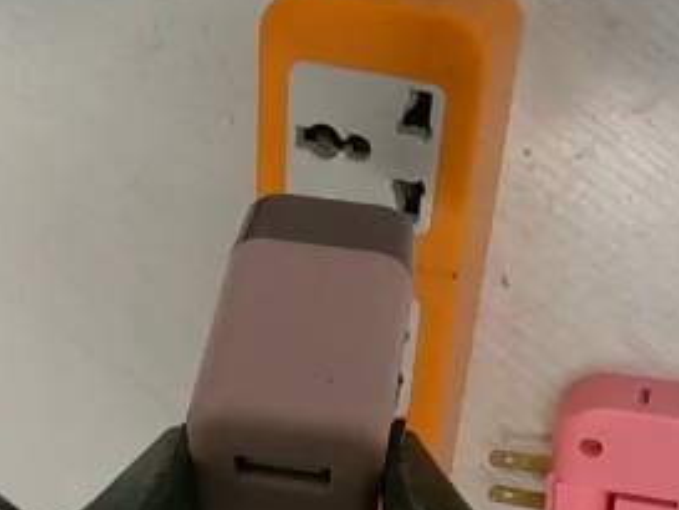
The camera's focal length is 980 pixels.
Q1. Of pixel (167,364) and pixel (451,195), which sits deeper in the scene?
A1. pixel (167,364)

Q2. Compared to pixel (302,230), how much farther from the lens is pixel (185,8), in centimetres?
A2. 10.2 centimetres

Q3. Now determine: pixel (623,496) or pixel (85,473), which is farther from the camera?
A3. pixel (85,473)

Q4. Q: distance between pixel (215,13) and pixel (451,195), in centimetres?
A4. 8.0 centimetres

